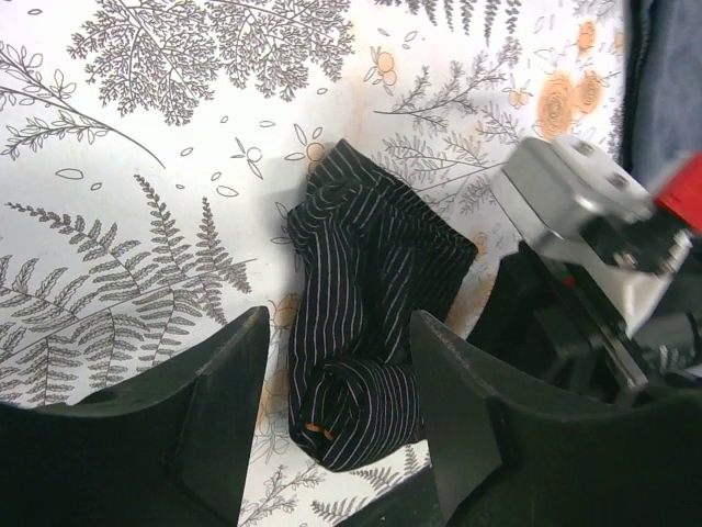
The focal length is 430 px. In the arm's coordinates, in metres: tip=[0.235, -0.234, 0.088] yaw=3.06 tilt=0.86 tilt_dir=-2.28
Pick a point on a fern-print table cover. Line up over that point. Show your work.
Fern-print table cover: at (169, 125)
Going straight down, the gripper lands at: (256, 277)
Error right in the picture ≈ -0.035 m
Error up in the picture ≈ 0.068 m
Picture right, in the arm's axes = (cos(yaw), sin(yaw)) = (cos(3.06), sin(3.06)) = (-0.997, 0.082)
Picture up, in the arm's axes = (-sin(yaw), cos(yaw)) = (-0.082, -0.997)
Move = error right × picture right + error up × picture up = -0.035 × (-0.997, 0.082) + 0.068 × (-0.082, -0.997) = (0.029, -0.071) m
Goal = tip + move = (0.235, -0.234) + (0.029, -0.071) = (0.264, -0.305) m
Distance to move = √(0.029² + (-0.071)²) = 0.077 m
Already lined up (within 0.02 m)? 0.077 ≥ 0.02, so no
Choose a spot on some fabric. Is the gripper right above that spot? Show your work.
Fabric: at (664, 93)
Going straight down, the gripper lands at: (256, 277)
Error right in the picture ≈ 0.343 m
Error up in the picture ≈ 0.114 m
Picture right, in the arm's axes = (cos(yaw), sin(yaw)) = (cos(3.06), sin(3.06)) = (-0.997, 0.082)
Picture up, in the arm's axes = (-sin(yaw), cos(yaw)) = (-0.082, -0.997)
Move = error right × picture right + error up × picture up = 0.343 × (-0.997, 0.082) + 0.114 × (-0.082, -0.997) = (-0.351, -0.086) m
Goal = tip + move = (0.235, -0.234) + (-0.351, -0.086) = (-0.116, -0.320) m
Distance to move = √((-0.351)² + (-0.086)²) = 0.361 m
Lined up (within 0.02 m)? 0.361 ≥ 0.02, so no
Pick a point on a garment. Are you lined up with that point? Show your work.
Garment: at (381, 258)
Going straight down, the gripper lands at: (256, 277)
Error right in the picture ≈ 0.058 m
Error up in the picture ≈ 0.008 m
Picture right, in the arm's axes = (cos(yaw), sin(yaw)) = (cos(3.06), sin(3.06)) = (-0.997, 0.082)
Picture up, in the arm's axes = (-sin(yaw), cos(yaw)) = (-0.082, -0.997)
Move = error right × picture right + error up × picture up = 0.058 × (-0.997, 0.082) + 0.008 × (-0.082, -0.997) = (-0.058, -0.003) m
Goal = tip + move = (0.235, -0.234) + (-0.058, -0.003) = (0.177, -0.237) m
Distance to move = √((-0.058)² + (-0.003)²) = 0.058 m
Lined up (within 0.02 m)? 0.058 ≥ 0.02, so no
